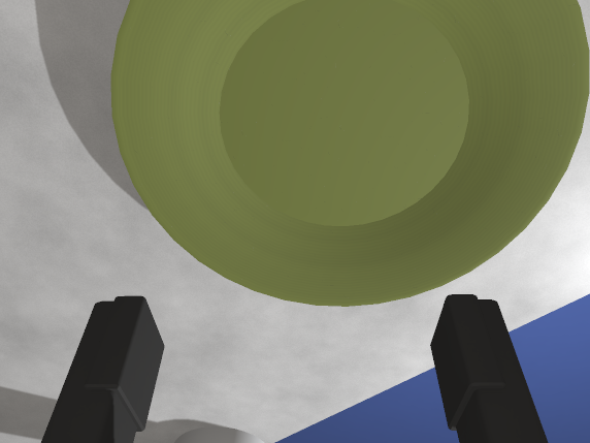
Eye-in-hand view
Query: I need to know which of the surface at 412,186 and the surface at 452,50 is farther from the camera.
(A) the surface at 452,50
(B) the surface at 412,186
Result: B
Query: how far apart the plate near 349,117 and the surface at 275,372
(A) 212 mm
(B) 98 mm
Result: A
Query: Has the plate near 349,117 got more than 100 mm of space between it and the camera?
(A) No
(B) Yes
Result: B
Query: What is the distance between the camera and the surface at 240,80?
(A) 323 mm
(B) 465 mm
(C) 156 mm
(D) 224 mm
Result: D
